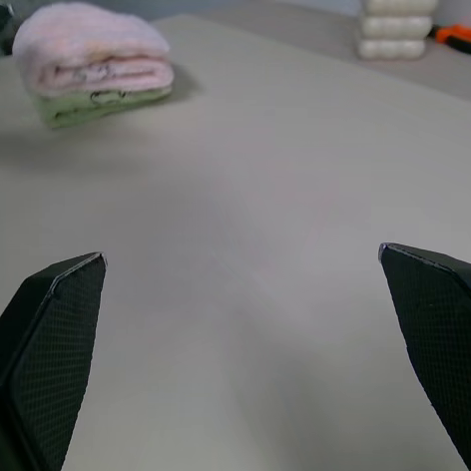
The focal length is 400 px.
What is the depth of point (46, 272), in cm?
7.6
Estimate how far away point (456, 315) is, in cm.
7.1
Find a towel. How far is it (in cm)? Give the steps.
Location: (73, 47)
Opposite edges: (13, 52), (166, 43)
Size in the image = sqrt((166 - 13)**2 + (52 - 43)**2) = 153 px
Physical size ~ 16.4 cm
Depth = focal length * physical size / size in the image = 400 * 16.4 / 153 = 42.9 cm
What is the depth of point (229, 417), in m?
0.185
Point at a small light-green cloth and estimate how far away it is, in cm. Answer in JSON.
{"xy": [79, 107], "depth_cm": 44.1}
